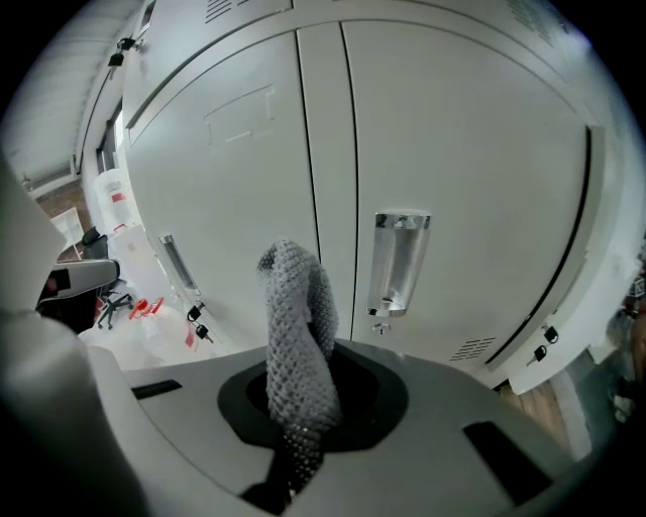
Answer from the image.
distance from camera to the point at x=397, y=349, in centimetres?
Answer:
18.2 centimetres
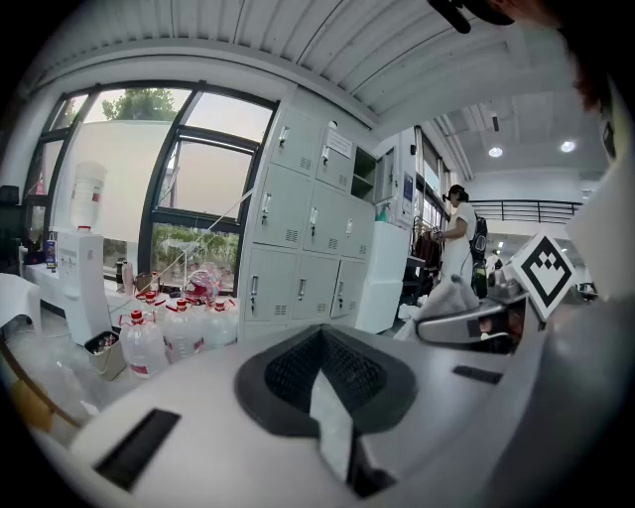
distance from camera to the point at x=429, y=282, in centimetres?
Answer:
243.8 centimetres
